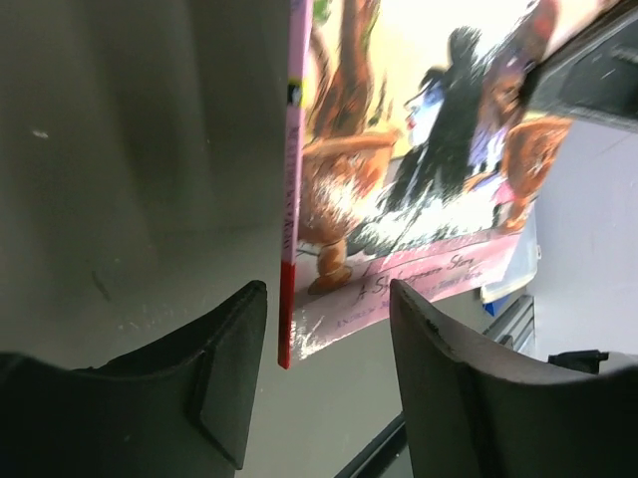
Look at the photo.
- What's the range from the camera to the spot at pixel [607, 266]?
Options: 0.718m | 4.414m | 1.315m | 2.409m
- 0.718m
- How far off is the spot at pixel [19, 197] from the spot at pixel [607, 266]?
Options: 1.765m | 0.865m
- 0.865m
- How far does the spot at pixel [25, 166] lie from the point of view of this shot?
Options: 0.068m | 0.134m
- 0.134m
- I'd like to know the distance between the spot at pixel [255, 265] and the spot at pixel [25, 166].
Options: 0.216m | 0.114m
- 0.114m
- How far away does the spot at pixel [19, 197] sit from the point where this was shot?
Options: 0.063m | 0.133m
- 0.133m
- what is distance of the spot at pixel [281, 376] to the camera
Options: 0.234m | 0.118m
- 0.234m
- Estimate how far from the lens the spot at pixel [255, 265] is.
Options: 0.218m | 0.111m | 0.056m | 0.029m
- 0.218m
